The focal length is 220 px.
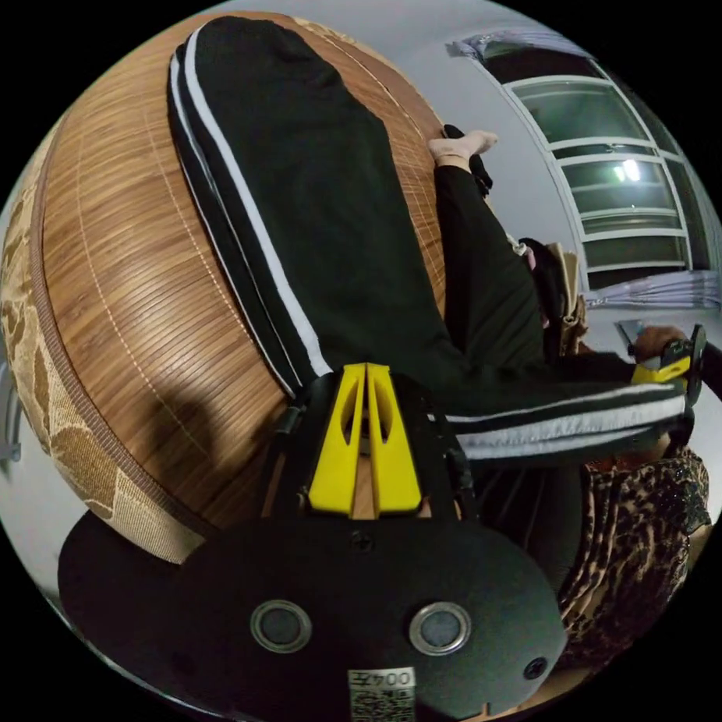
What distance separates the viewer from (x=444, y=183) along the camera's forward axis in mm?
481

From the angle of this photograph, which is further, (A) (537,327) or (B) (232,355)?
(A) (537,327)

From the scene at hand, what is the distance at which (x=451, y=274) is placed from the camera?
0.45 meters

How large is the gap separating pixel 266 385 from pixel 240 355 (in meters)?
0.03

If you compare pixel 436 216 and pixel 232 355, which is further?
pixel 436 216

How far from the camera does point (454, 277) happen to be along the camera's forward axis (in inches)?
17.58

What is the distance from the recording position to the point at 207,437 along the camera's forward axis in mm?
136

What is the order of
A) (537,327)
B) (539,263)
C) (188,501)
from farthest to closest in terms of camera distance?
(539,263)
(537,327)
(188,501)

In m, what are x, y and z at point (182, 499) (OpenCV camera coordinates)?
(-0.137, 0.103, 0.112)

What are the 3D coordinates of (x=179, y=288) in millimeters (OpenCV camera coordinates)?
(-136, -56, 127)

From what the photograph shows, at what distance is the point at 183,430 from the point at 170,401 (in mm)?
23

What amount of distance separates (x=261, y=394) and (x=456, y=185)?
68.6 cm

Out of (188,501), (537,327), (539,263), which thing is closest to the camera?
(188,501)

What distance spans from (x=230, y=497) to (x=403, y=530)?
16.4 cm

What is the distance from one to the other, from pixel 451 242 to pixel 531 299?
0.760 feet

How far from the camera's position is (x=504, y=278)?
40.2 cm

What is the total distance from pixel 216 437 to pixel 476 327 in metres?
0.45

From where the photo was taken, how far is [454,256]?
0.45 meters

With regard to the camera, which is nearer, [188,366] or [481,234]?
[188,366]

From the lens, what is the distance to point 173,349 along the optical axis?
0.12 metres

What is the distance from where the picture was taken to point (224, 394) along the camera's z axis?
0.492ft

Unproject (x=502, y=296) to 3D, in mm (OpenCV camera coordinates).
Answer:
(302, -140, 401)

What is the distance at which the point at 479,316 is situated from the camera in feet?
1.32
